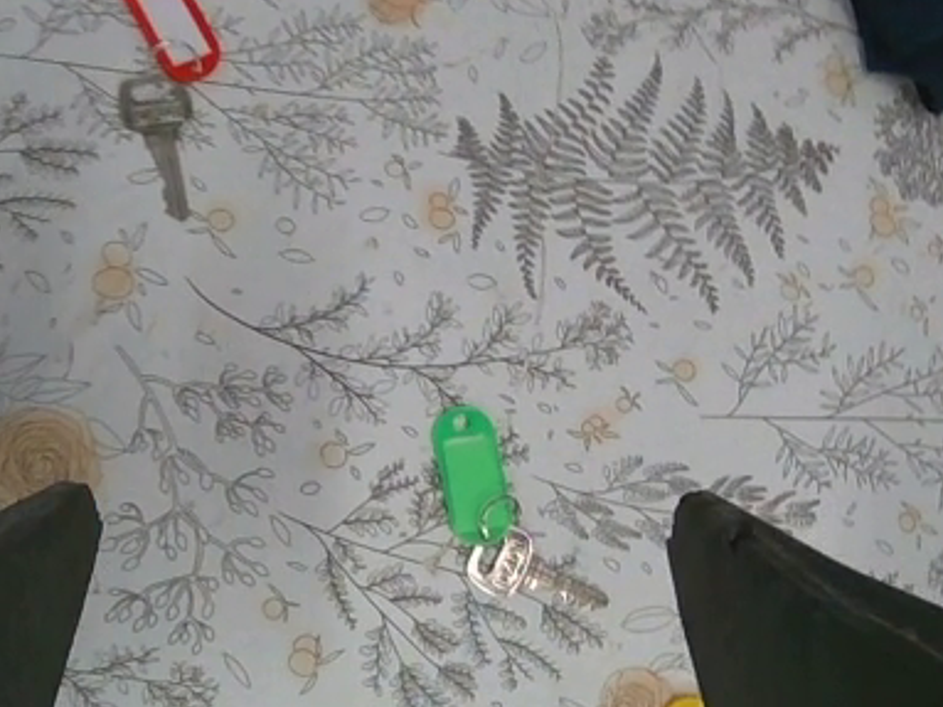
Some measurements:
A hand reaching in from which edge of the photo is less likely to knock the key at pixel (156, 104), left or right? Answer in JSON. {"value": "right"}
Where would you grab the key at pixel (156, 104), its right or left side, to pull it in toward the middle of the image? Answer in JSON. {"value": "right"}
